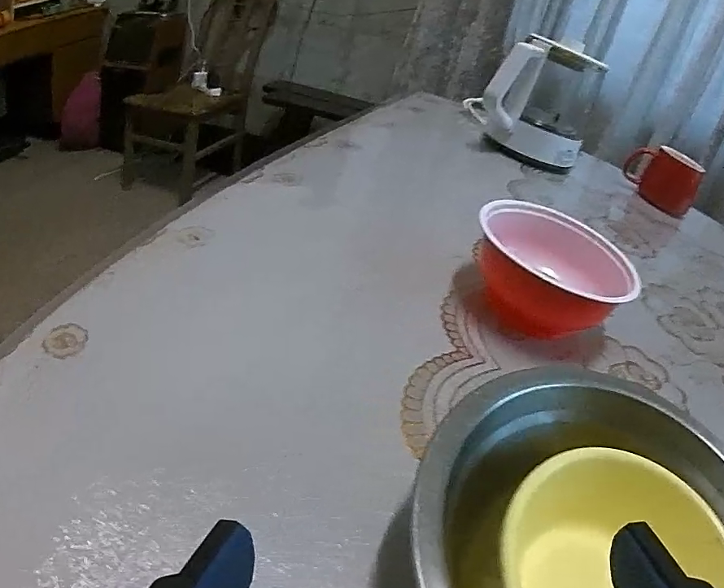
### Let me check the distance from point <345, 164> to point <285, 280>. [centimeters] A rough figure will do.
20 cm

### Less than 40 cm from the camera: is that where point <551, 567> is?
yep

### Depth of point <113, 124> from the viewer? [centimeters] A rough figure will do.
225 cm

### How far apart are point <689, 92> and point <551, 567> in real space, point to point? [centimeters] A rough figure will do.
186 cm

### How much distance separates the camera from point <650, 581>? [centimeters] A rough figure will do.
7 cm

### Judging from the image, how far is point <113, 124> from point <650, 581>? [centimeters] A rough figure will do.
273 cm

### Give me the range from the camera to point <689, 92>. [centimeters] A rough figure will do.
142 cm

